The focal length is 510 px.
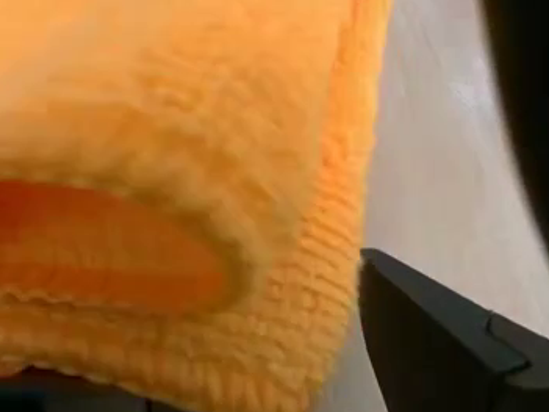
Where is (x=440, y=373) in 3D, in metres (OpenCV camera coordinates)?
(0.024, 0.024, 0.076)

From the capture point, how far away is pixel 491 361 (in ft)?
0.213

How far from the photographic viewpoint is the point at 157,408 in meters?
0.064

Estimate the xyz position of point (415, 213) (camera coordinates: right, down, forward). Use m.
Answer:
(0.033, 0.002, 0.124)

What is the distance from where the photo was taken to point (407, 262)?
0.119 metres

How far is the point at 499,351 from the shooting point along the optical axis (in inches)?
2.64

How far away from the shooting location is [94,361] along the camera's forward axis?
6.1 centimetres

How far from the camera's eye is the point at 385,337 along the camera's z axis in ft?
0.307

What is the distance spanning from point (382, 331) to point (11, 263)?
0.064 metres

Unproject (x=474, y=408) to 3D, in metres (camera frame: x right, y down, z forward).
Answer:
(0.025, 0.026, 0.067)

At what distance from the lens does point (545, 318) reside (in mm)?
124

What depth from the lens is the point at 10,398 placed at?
0.035 meters

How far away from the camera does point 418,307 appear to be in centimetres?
8.1
